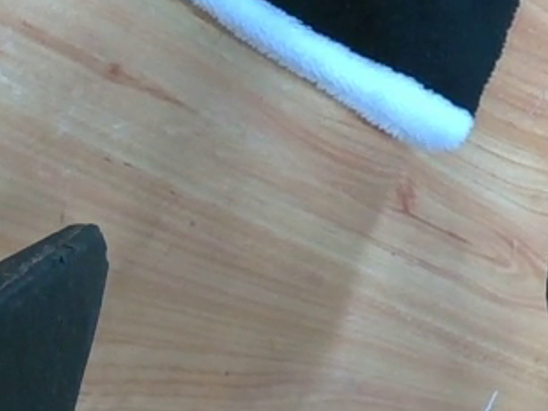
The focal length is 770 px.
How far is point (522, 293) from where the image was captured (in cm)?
20.7

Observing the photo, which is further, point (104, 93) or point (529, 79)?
point (529, 79)

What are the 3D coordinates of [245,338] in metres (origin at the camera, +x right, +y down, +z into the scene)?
(-0.006, 0.030, 0.181)

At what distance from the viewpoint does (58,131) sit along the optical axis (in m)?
0.163

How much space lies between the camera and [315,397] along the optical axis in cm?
18.8

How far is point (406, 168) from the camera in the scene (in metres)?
0.192

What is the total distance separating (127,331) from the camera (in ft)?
0.562

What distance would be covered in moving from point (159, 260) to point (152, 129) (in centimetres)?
2.9

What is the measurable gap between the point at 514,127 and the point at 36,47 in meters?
0.121

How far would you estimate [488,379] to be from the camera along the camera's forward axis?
20.5 centimetres

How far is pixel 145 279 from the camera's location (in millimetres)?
172

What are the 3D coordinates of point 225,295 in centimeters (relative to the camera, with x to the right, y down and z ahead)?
(-1.1, 2.0, 17.8)

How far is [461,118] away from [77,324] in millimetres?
95

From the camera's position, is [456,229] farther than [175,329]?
Yes

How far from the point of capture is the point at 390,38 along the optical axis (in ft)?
0.562

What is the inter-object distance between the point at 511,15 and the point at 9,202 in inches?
4.90

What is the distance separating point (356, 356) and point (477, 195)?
5.2 cm

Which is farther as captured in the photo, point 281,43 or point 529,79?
point 529,79

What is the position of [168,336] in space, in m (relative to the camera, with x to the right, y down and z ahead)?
(-0.023, 0.029, 0.175)

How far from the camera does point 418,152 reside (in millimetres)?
192

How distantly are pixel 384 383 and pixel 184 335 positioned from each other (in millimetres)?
53
